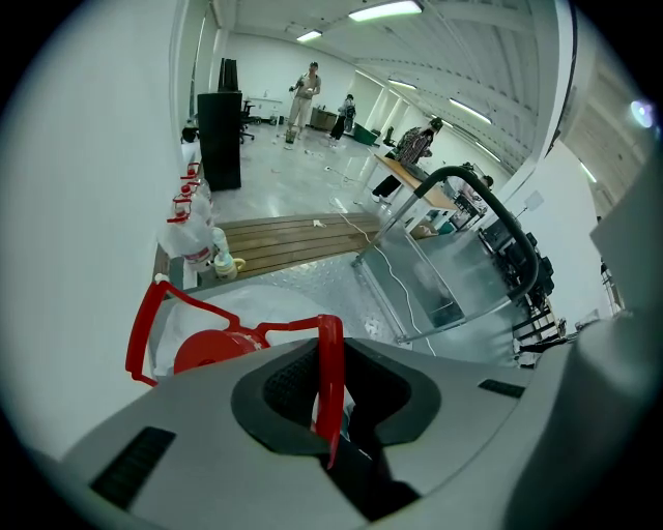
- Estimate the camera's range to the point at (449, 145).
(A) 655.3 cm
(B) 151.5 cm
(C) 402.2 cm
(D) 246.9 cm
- C
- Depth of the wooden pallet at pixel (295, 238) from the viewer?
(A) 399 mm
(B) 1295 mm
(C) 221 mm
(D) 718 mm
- B
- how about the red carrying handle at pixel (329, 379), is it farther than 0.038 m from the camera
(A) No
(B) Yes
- B
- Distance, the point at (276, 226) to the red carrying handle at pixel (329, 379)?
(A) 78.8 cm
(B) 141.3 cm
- B
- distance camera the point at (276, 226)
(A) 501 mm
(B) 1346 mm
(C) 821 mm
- B
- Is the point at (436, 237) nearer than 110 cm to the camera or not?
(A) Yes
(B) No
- B
